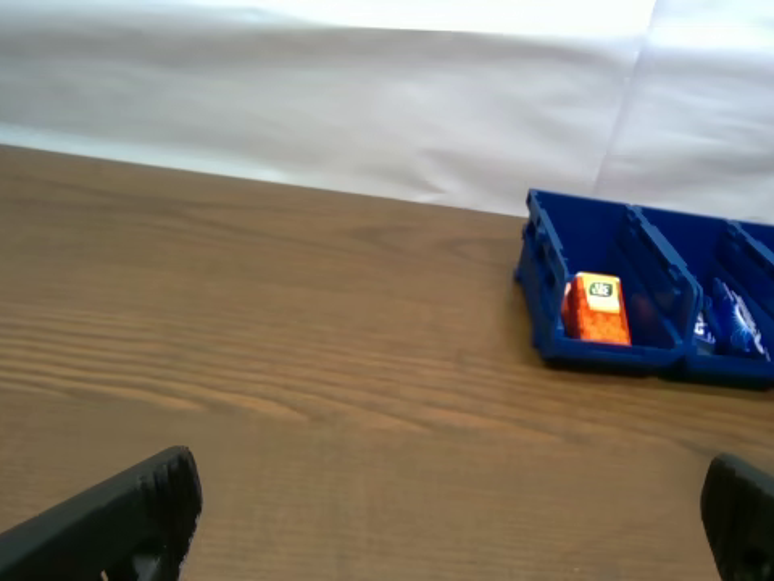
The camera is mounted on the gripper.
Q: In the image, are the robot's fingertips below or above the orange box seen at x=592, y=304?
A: Below.
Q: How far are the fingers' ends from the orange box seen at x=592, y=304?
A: 31.7 centimeters.
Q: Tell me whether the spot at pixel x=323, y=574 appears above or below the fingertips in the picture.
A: Below.
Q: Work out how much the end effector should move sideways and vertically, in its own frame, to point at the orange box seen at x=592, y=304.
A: Right by 9.6 centimeters; down by 10.9 centimeters.
